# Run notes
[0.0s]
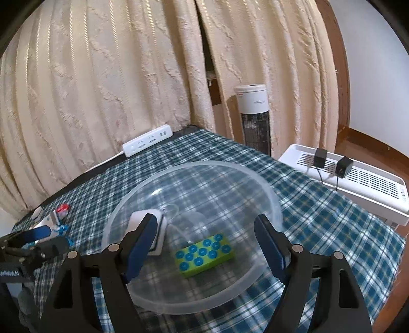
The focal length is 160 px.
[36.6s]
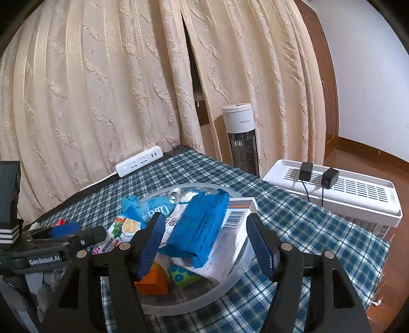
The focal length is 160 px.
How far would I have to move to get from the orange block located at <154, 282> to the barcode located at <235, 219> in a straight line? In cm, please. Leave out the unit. 11.2
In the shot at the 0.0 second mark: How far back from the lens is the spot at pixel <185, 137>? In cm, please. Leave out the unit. 49.5
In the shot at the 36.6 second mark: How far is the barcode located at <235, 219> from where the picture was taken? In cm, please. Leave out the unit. 16.2
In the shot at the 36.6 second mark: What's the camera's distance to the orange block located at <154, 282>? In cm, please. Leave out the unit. 13.0
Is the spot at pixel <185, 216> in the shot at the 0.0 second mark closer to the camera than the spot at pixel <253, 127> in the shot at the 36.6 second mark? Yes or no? Yes.
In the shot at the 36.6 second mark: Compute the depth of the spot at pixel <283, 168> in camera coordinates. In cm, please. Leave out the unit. 55.0
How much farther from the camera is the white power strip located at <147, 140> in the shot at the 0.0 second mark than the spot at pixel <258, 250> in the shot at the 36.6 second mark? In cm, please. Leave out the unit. 43.3
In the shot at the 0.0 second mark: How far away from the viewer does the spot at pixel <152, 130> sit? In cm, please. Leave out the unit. 53.0
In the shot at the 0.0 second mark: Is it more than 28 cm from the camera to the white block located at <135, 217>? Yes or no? No.
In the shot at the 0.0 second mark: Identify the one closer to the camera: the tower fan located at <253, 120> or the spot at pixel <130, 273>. spot at pixel <130, 273>
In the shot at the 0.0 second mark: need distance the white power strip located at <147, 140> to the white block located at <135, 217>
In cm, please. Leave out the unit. 38.3
